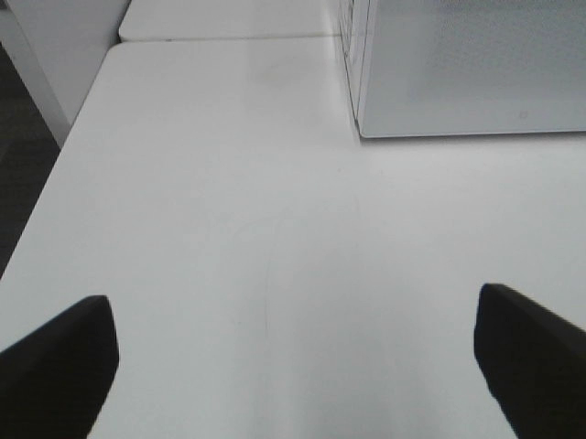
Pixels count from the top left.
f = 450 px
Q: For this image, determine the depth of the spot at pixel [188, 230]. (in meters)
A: around 0.456 meters
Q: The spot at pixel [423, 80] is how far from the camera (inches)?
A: around 18.0 inches
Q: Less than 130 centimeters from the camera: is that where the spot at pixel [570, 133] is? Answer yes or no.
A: yes
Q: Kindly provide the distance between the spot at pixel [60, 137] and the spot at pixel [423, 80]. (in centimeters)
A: around 44.6 centimeters
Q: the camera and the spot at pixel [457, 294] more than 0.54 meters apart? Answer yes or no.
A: no
